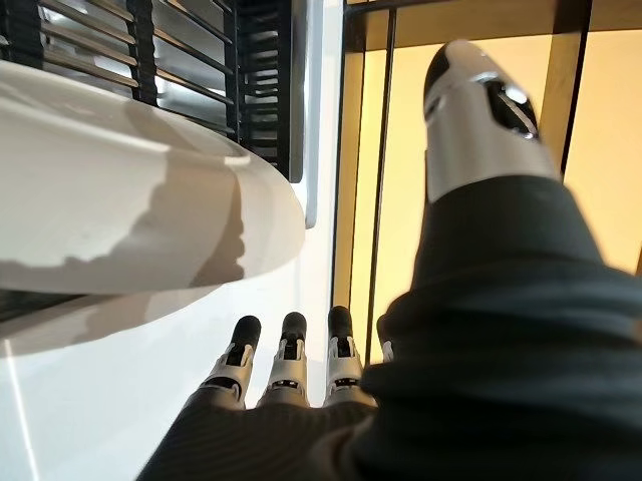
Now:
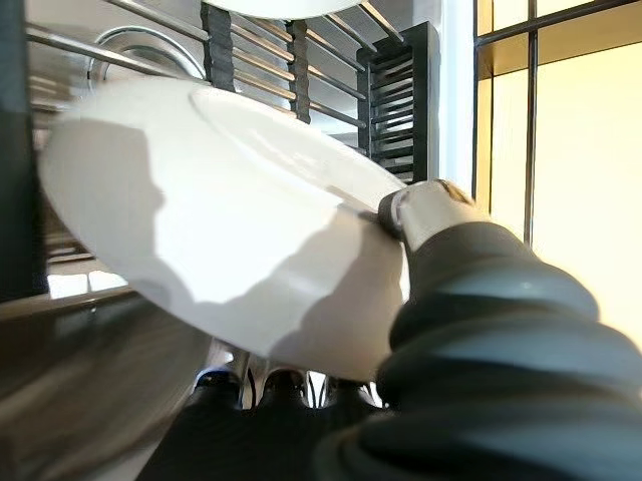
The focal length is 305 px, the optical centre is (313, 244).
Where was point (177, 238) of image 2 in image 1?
out of view
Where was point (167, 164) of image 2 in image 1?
out of view
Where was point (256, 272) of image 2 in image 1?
out of view
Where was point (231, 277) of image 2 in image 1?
out of view
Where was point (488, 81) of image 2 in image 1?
[359, 55]
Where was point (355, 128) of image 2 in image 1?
[221, 75]
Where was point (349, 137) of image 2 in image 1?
[214, 84]
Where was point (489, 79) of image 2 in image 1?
[361, 53]
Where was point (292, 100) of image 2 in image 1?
[131, 24]
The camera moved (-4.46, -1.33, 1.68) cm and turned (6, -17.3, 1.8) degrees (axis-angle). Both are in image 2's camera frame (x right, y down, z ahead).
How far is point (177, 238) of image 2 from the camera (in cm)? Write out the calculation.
Match in image 1: out of view, so can't triangulate
Depth ≈ 7.4 cm
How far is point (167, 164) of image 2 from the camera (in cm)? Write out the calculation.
Match in image 1: out of view, so can't triangulate
Depth ≈ 7.7 cm
